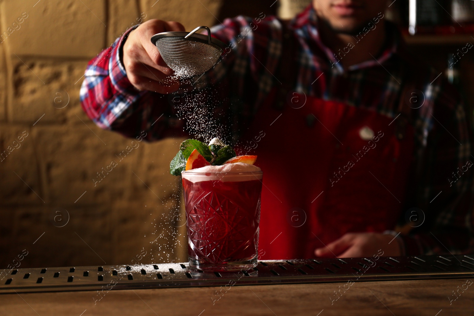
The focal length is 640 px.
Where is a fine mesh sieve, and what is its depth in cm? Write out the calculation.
Location: (188, 51)
Edges: (151, 41), (219, 55)
Apparent span = sqrt((219 - 151)**2 + (55 - 41)**2) = 69 px
True span ~ 7.9 cm
Distance = focal length * true span / apparent span = 640 * 7.9 / 69 = 73.3 cm
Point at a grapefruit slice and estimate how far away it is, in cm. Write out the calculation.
Location: (243, 159)
Edges: (224, 163), (256, 158)
Apparent span = sqrt((256 - 224)**2 + (163 - 158)**2) = 32 px
True span ~ 3.7 cm
Distance = focal length * true span / apparent span = 640 * 3.7 / 32 = 74.0 cm
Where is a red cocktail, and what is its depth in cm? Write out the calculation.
Location: (222, 219)
Edges: (219, 165), (224, 270)
Apparent span = sqrt((224 - 219)**2 + (270 - 165)**2) = 105 px
True span ~ 11.5 cm
Distance = focal length * true span / apparent span = 640 * 11.5 / 105 = 70.1 cm
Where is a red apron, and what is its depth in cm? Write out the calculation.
Location: (326, 173)
Edges: (262, 209), (411, 128)
Apparent span = sqrt((411 - 262)**2 + (209 - 128)**2) = 170 px
True span ~ 26.5 cm
Distance = focal length * true span / apparent span = 640 * 26.5 / 170 = 99.8 cm
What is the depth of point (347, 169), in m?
1.011
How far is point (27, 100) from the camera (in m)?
0.926
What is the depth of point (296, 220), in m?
1.003
